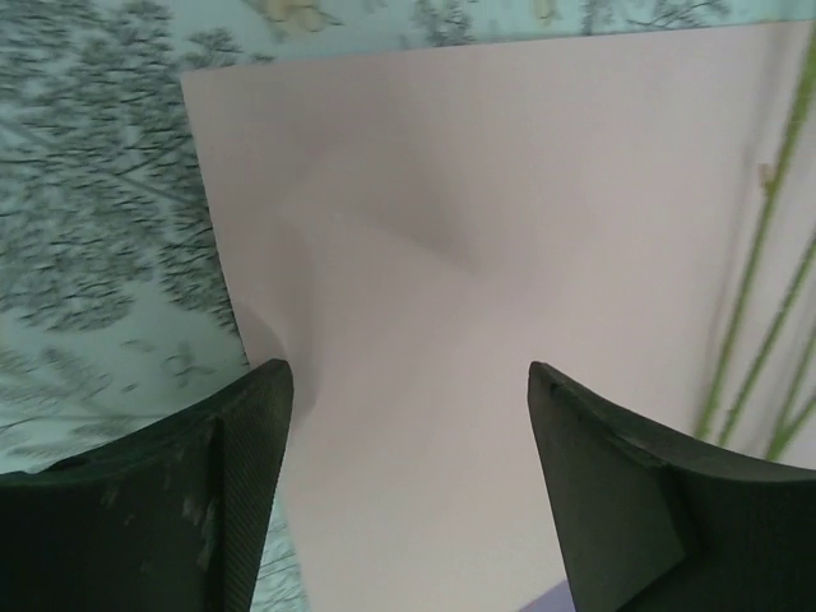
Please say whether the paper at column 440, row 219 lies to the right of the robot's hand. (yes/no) yes
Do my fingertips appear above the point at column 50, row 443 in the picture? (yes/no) yes
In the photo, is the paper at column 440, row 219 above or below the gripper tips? above
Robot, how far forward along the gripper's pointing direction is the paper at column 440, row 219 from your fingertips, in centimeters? 5 centimeters
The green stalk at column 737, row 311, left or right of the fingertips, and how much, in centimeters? right 18 centimeters
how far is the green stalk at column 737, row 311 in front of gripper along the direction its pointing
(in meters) 0.10 meters
